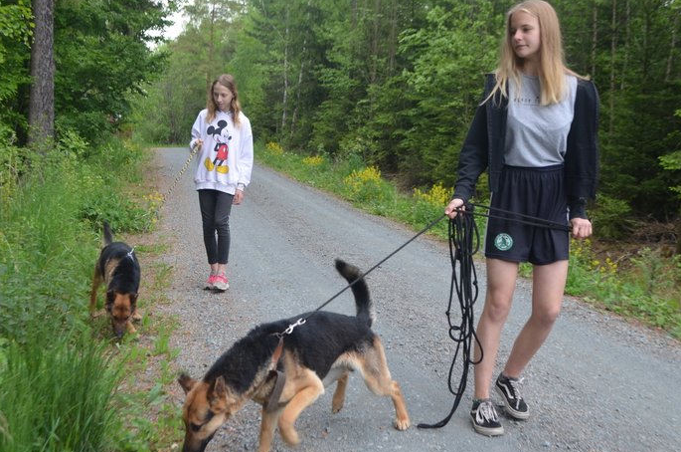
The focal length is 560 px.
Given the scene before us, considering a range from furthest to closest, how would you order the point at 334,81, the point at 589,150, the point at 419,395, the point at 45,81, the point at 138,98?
the point at 334,81 → the point at 138,98 → the point at 45,81 → the point at 419,395 → the point at 589,150

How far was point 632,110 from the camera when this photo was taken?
13186 mm

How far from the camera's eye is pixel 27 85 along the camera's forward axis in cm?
1231

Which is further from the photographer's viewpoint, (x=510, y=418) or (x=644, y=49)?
(x=644, y=49)

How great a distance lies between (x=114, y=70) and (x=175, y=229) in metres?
5.63

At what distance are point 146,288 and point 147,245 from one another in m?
2.30

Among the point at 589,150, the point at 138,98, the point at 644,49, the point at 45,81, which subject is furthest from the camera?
the point at 138,98

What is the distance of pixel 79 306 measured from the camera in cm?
442

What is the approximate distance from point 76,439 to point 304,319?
1321 millimetres

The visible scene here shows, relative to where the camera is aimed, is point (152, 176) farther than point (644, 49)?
Yes

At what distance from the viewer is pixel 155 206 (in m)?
10.1

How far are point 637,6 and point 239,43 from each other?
3087cm

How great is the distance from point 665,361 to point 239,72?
36.5 meters

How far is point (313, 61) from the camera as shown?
29.1 m

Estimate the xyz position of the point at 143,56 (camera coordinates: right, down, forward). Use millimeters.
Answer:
(-4866, -4190, 13787)

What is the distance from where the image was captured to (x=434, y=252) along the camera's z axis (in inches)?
360

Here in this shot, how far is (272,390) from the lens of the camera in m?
2.95

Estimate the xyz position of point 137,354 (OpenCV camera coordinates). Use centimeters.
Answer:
(-153, 97, 422)

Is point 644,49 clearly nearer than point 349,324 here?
No

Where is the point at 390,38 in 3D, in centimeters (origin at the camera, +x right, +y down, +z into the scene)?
(203, -767, 2280)

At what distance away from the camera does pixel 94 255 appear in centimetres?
632

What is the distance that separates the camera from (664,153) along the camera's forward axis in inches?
510

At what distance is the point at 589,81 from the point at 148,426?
3.14 metres
